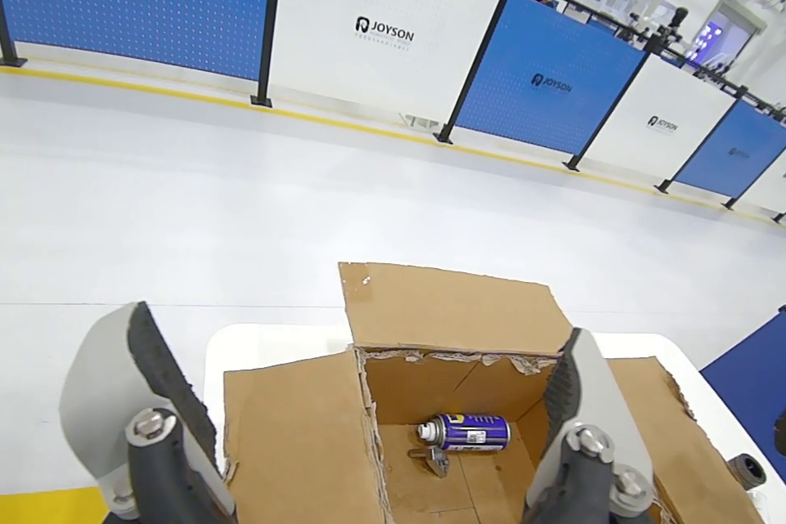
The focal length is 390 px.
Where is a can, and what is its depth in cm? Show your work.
Pixel: (451, 432)
Edges: (417, 432), (509, 432)
Apparent size = 509 - 417 = 92 px
True size ~ 11.9 cm
Distance from the camera = focal length * true size / apparent size = 390 * 11.9 / 92 = 50.4 cm
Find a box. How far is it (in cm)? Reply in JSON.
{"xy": [321, 438], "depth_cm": 31.4}
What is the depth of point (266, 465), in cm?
30.3
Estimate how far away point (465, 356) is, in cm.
41.7
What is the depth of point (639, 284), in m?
2.674
